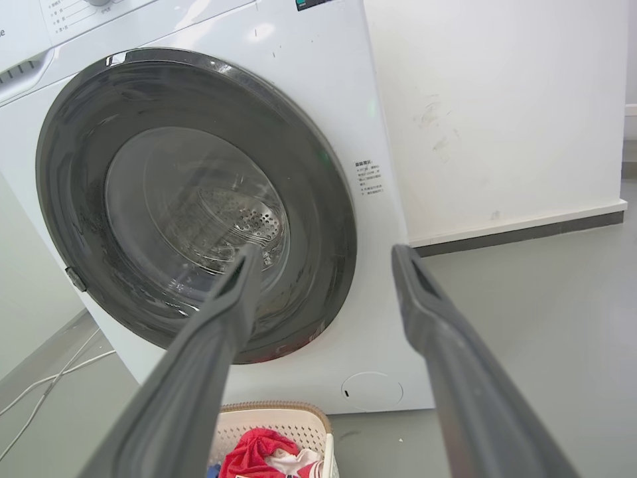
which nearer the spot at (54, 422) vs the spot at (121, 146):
spot at (121, 146)
